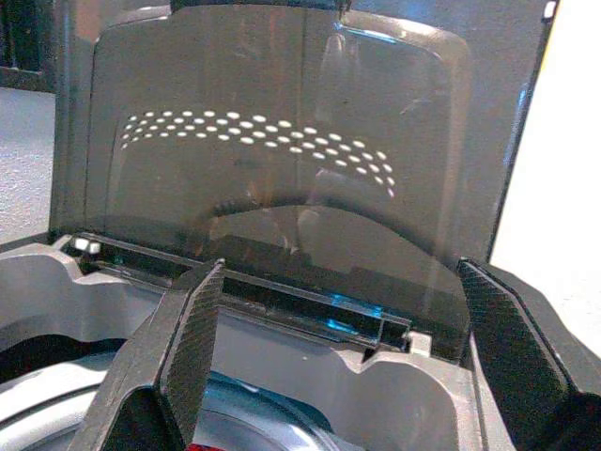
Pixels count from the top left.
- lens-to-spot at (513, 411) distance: 3.1 inches
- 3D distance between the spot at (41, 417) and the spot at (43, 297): 4.5 inches
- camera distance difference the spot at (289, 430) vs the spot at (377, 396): 3.7 inches
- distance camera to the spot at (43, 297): 14.6 inches
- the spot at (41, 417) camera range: 14.4 inches
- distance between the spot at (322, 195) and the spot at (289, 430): 9.1 inches
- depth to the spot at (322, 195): 12.3 inches
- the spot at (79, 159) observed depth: 15.3 inches
